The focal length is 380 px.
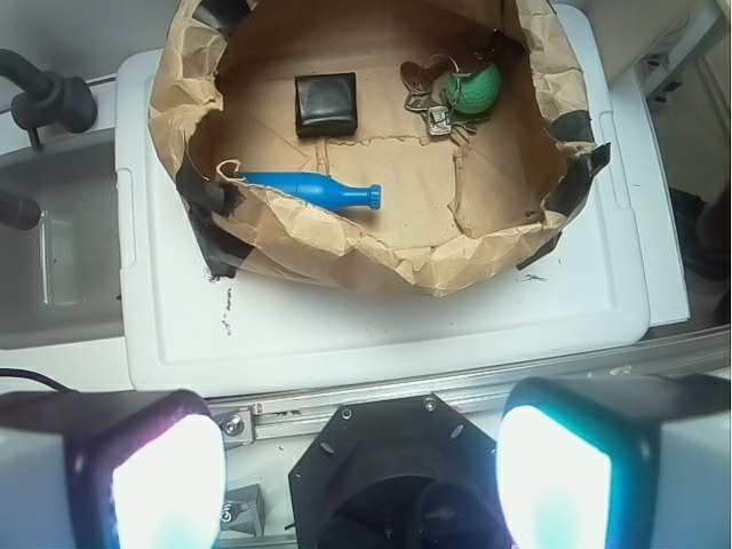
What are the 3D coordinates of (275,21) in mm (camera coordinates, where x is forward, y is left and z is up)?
(269, 54, 192)

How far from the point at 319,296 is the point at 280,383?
71mm

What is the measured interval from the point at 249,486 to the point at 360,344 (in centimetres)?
13.3

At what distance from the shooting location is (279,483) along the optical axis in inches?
10.76

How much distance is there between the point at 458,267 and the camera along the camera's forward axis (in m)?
0.185

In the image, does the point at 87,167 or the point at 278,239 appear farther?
the point at 87,167

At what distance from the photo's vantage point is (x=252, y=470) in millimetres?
275

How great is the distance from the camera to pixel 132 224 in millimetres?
292

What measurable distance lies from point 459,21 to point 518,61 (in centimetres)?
5.5

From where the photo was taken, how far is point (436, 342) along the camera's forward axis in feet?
0.915

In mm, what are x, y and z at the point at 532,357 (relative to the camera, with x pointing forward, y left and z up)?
(277, -138, -58)

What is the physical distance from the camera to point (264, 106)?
11.66 inches

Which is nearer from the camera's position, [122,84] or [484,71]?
[484,71]

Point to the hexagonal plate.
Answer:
(400, 480)

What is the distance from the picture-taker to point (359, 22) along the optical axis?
28.5 cm

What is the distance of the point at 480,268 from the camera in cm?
18.6

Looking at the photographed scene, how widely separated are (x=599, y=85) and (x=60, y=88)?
0.441 metres

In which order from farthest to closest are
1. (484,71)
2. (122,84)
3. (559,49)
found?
(122,84), (484,71), (559,49)
